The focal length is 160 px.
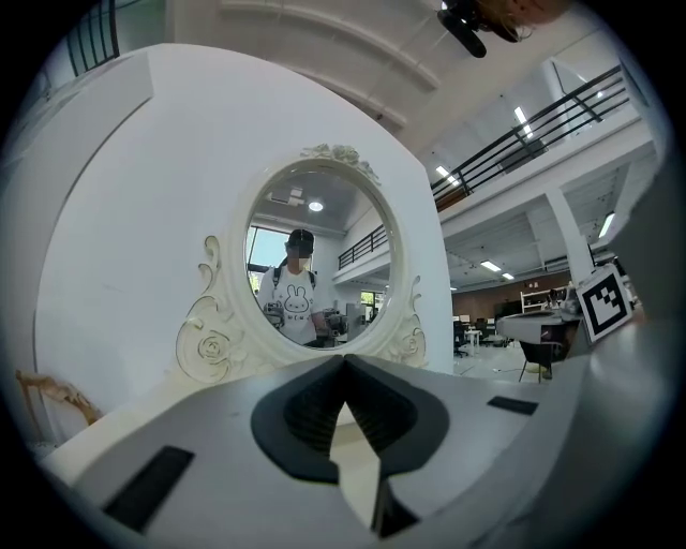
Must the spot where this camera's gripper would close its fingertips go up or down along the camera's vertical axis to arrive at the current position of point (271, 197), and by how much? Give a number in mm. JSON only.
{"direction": "up", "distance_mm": 258}

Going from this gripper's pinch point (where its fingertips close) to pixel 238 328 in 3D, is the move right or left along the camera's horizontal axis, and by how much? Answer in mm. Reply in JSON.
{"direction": "left", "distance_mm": 211}

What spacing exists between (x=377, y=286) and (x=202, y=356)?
0.473 metres

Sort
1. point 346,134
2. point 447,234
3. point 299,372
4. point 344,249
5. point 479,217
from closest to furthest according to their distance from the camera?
point 299,372 → point 344,249 → point 346,134 → point 479,217 → point 447,234

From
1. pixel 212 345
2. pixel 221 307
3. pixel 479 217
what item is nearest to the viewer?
pixel 212 345

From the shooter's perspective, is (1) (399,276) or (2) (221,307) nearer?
(2) (221,307)

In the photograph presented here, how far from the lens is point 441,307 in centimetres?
62.3

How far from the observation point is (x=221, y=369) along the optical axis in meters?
0.244

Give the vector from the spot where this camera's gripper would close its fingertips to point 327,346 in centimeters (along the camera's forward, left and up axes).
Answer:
(25.9, 4.0, -13.1)

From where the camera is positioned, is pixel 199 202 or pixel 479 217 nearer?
pixel 199 202

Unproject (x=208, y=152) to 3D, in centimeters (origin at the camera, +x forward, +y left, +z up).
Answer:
(32.4, 38.2, 34.3)

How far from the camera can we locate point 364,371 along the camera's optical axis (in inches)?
3.25

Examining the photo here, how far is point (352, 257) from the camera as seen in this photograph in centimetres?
49.2

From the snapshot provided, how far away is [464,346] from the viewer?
444.8 cm

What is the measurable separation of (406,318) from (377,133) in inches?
40.06

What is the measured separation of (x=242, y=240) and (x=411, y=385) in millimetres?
373

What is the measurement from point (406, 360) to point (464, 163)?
3701mm

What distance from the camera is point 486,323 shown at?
477.4cm

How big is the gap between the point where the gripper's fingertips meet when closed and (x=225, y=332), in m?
0.290

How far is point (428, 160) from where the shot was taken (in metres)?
3.338

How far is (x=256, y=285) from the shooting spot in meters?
0.335

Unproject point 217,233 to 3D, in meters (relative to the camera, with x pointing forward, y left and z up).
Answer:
(0.296, 0.268, 0.082)

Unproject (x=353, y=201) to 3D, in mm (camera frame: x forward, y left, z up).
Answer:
(546, -44, 249)

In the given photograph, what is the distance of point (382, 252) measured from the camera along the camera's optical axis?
0.539m

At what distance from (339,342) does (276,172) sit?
0.482m

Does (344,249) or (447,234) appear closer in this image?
(344,249)

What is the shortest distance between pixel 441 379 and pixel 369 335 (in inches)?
14.40
